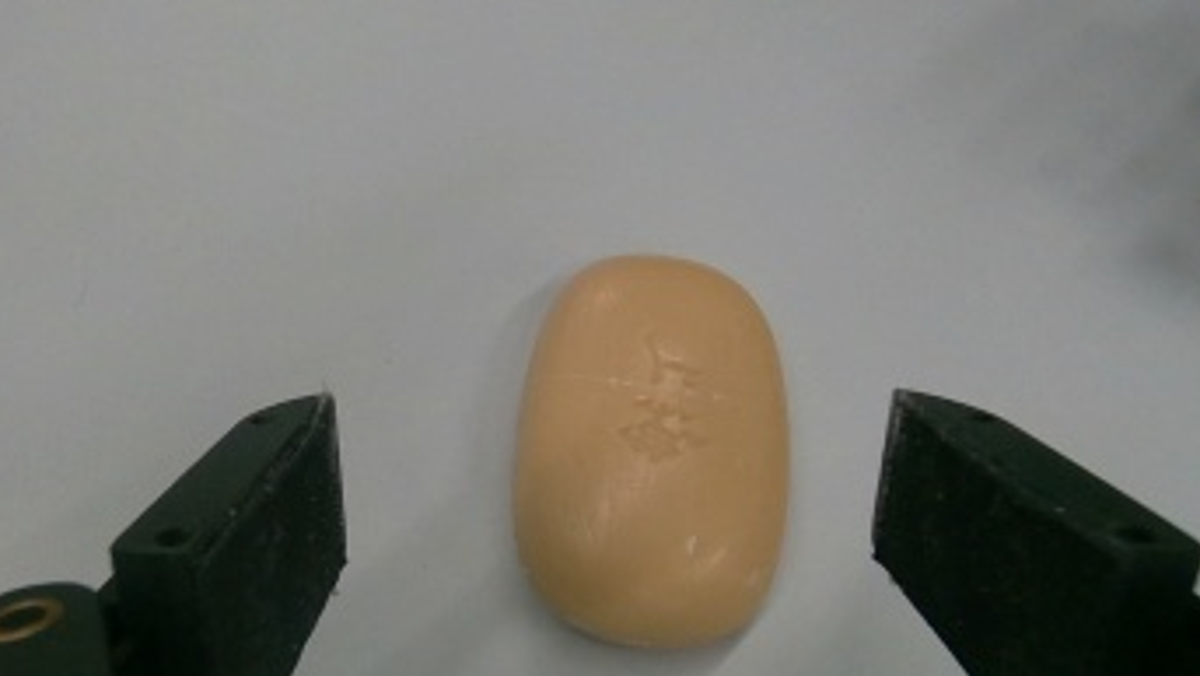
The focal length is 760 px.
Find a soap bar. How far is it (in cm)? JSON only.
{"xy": [652, 429], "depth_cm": 15.3}
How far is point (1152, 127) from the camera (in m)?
0.243
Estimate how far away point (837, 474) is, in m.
0.178
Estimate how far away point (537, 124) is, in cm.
22.9
